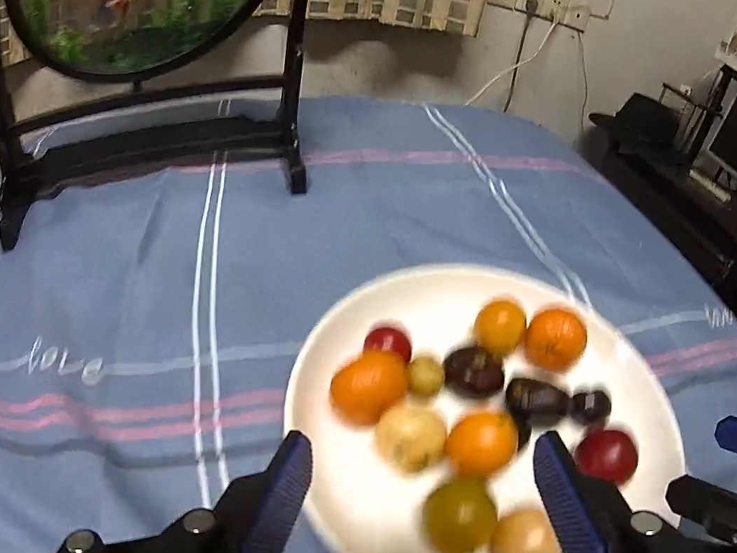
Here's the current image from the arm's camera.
Q: Tap the red plum at (x=606, y=454) on its right side, camera view. Does the red plum at (x=606, y=454) end up farther or closer, relative to the orange at (x=481, y=442)?
A: closer
Q: Seen from the camera, does reaching the orange at (x=481, y=442) from its right put the hand between the red plum at (x=606, y=454) and the orange at (x=481, y=442)?
A: yes
